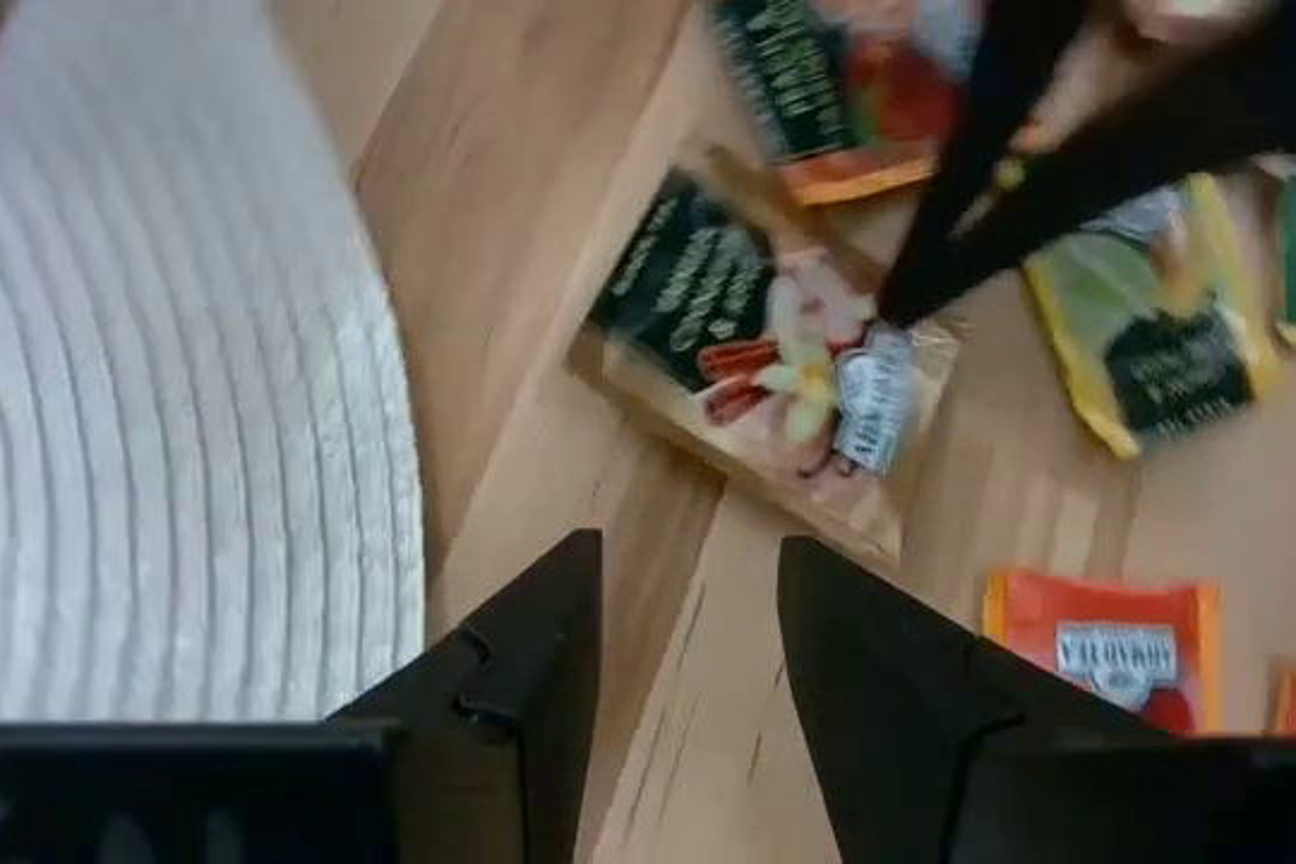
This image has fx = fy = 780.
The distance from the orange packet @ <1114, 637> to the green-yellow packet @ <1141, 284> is 8.4cm.
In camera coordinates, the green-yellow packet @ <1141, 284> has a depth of 18.7cm.
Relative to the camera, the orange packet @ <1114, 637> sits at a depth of 17.2cm.
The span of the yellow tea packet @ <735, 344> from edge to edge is 7.6cm.
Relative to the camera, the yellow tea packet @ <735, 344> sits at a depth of 15.5cm.
